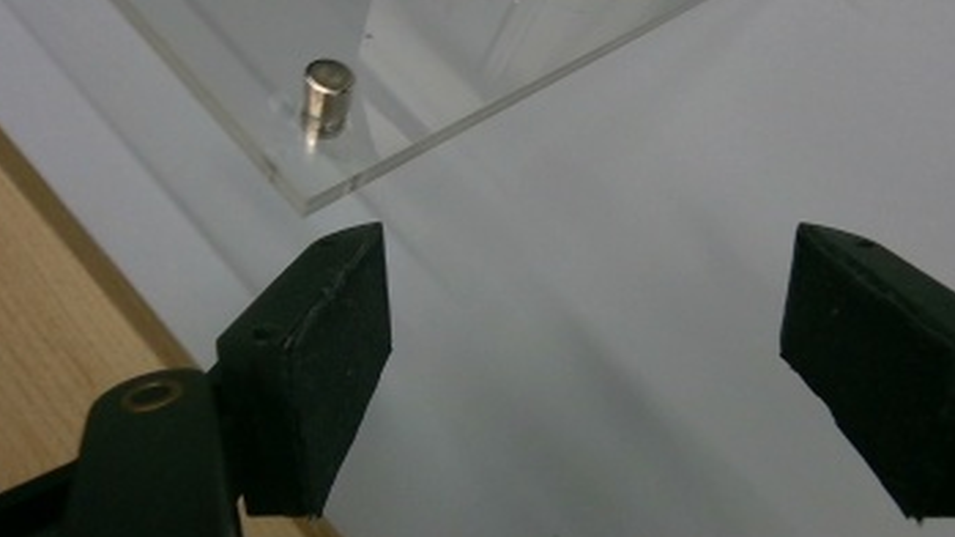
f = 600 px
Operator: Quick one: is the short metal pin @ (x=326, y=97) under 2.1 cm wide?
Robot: yep
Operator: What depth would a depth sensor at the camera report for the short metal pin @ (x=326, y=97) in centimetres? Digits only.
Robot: 14.4
